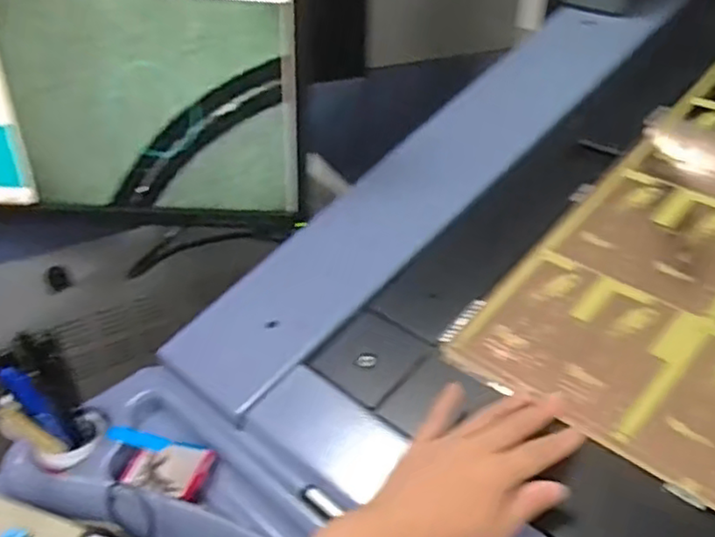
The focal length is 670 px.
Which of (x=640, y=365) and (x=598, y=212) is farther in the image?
(x=598, y=212)

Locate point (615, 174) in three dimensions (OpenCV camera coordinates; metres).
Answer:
(0.237, -0.083, 0.603)

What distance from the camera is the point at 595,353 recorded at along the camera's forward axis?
485 mm

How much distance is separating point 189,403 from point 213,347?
53 millimetres

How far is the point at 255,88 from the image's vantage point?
2.214 feet

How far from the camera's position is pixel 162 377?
1.956ft

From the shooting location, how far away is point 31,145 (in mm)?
688

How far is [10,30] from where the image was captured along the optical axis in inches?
24.83

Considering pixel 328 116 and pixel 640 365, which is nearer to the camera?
pixel 640 365

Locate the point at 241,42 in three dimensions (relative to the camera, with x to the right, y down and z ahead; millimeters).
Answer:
(-99, -198, 658)

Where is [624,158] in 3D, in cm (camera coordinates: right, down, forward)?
(24.9, -9.9, 61.3)

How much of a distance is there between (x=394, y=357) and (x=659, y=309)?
0.695 feet

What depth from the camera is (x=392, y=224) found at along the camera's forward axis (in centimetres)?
64.8

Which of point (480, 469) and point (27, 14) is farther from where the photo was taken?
point (27, 14)

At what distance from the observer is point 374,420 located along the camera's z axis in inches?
20.10

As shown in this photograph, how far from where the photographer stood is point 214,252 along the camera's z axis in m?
1.10

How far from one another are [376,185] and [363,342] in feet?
0.62

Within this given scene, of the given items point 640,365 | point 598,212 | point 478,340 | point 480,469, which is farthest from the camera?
point 598,212

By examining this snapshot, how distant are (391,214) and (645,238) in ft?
0.77

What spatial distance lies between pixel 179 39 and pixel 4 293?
18.38 inches

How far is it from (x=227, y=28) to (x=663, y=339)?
1.517 ft

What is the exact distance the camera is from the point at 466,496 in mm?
382

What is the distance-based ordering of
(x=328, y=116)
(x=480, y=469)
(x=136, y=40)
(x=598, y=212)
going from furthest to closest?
(x=328, y=116) > (x=136, y=40) > (x=598, y=212) > (x=480, y=469)
